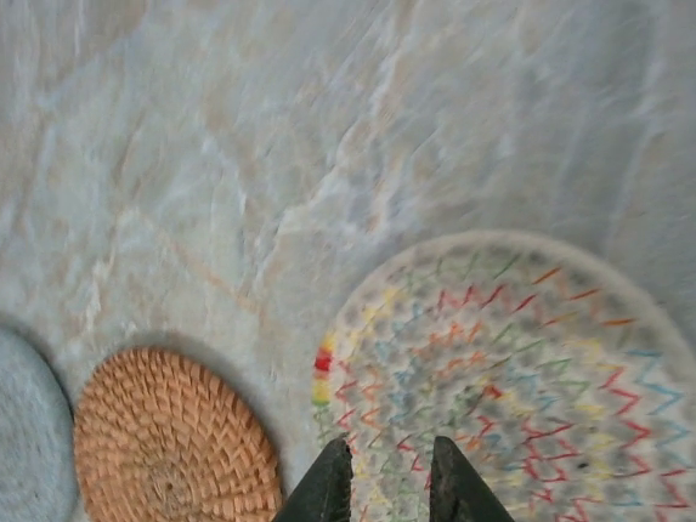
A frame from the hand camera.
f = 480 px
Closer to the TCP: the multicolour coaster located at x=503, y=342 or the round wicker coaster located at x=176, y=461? The multicolour coaster
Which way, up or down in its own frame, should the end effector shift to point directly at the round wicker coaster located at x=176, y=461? Down
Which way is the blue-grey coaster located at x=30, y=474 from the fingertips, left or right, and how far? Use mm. Left 164mm
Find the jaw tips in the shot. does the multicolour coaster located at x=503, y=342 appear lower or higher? Higher
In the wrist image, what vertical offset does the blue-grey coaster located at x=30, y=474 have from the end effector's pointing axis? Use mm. Down 98mm
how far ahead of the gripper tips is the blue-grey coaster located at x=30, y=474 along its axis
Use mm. 85mm
